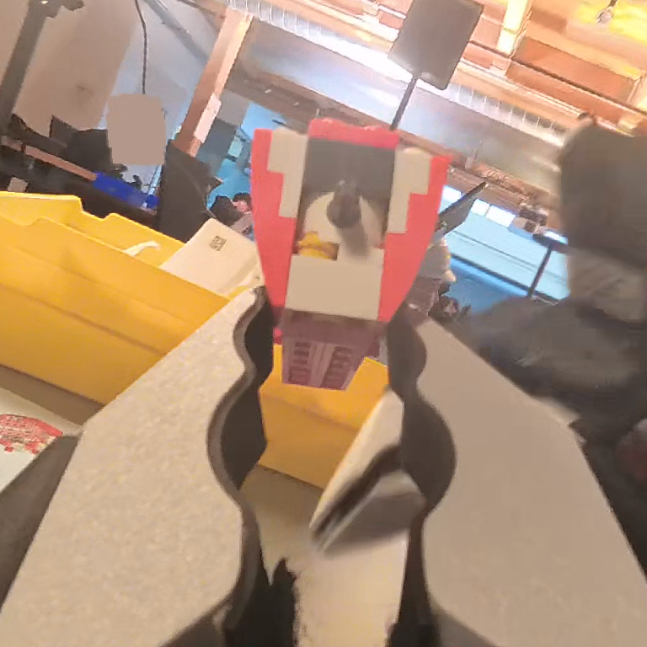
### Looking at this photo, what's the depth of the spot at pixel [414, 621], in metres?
0.309 m.

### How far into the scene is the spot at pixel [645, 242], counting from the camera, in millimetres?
255 mm.

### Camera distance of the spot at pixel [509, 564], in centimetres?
7.4 cm.

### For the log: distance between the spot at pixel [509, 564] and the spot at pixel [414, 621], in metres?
0.263 m.

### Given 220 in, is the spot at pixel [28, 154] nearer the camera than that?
Yes.

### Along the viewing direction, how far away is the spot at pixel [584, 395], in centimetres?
25.8 cm.

